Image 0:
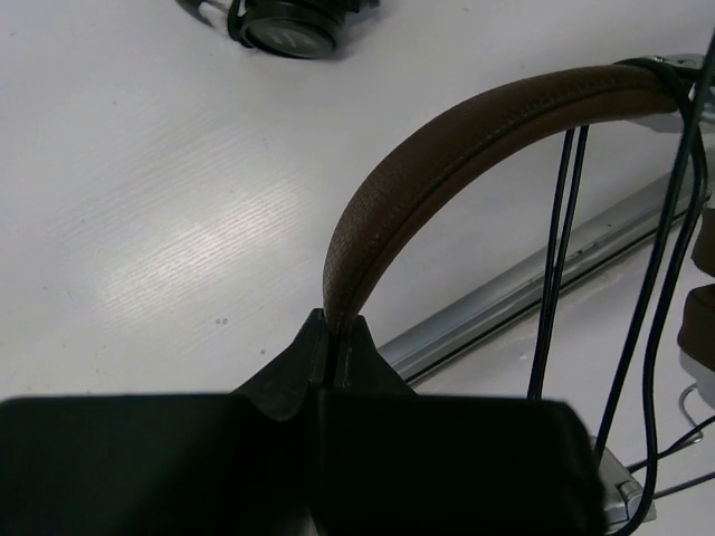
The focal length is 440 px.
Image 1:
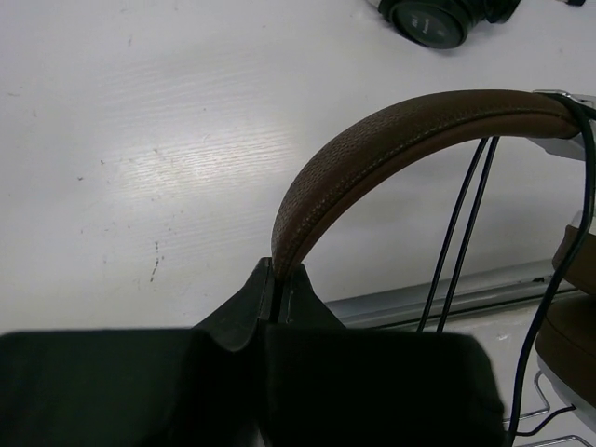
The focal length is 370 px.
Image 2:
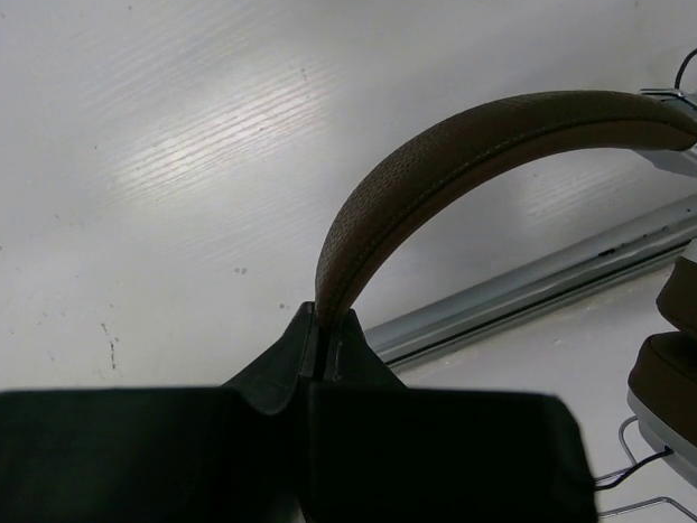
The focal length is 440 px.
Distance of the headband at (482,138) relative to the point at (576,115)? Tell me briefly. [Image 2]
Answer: The straight-line distance between the point at (576,115) and the headband at (482,138) is 2.2 centimeters.
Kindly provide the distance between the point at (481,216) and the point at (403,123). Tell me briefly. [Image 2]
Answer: The point at (481,216) and the point at (403,123) are 8.5 centimeters apart.
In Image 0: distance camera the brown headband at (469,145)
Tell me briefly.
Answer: Looking through the camera, the brown headband at (469,145) is about 10.5 centimeters away.
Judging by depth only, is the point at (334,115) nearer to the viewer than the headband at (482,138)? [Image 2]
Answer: No.
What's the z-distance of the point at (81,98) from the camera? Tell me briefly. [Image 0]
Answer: The camera sees the point at (81,98) at a depth of 31.5 centimeters.
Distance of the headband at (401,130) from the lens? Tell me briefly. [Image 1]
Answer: Along the camera's viewing axis, the headband at (401,130) is 10.8 centimeters out.
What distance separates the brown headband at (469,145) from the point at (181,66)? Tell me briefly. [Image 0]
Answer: As the crow flies, the brown headband at (469,145) to the point at (181,66) is 29.1 centimeters.
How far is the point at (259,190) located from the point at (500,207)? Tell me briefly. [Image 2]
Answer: A string stretched from the point at (259,190) to the point at (500,207) would measure 16.9 centimeters.
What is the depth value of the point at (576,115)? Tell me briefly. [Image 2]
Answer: Looking through the camera, the point at (576,115) is about 10.2 centimeters away.
